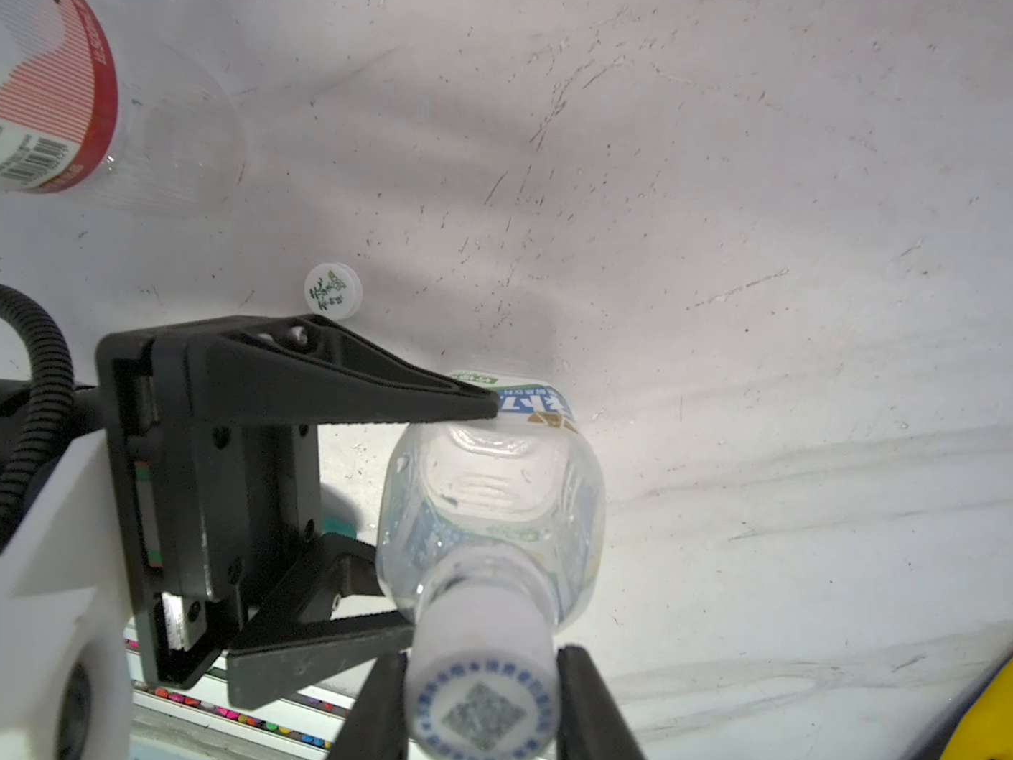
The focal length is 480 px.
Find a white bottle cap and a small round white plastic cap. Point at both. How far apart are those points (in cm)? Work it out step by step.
White bottle cap: pixel (330, 283), depth: about 26.8 cm
Small round white plastic cap: pixel (483, 664), depth: about 8.1 cm
Offset across the image: about 13.1 cm
Depth offset = 26.8 - 8.1 = 18.7 cm
Total distance = sqrt(offset across the image^2 + depth offset^2) = sqrt(13.1^2 + 18.7^2) = 22.8 cm
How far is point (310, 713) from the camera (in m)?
0.35
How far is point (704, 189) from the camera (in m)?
0.26
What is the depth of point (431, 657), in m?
0.08
